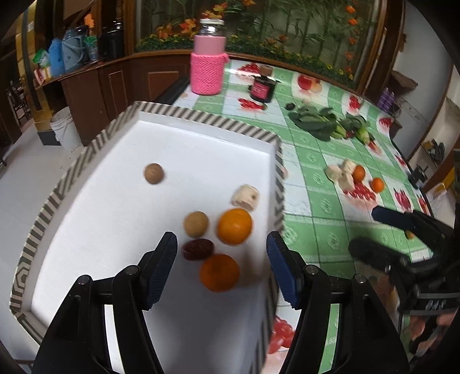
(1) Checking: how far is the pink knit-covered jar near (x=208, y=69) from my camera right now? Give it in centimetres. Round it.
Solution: 32 centimetres
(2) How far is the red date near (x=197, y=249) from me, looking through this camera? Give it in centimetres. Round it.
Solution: 14 centimetres
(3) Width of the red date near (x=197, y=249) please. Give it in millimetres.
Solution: 28 millimetres
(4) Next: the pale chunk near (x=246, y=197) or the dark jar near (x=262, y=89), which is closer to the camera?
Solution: the pale chunk
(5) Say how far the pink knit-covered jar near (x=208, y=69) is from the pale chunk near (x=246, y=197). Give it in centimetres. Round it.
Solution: 31 centimetres
